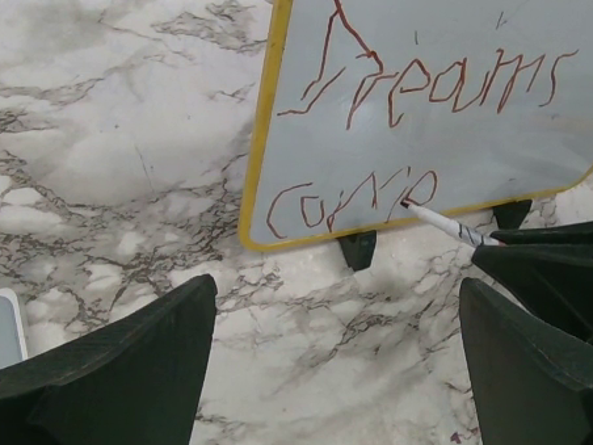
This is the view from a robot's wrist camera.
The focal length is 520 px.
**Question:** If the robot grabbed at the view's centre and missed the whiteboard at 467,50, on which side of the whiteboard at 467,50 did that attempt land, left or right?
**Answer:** left

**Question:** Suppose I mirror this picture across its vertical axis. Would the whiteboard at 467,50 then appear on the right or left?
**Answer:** left

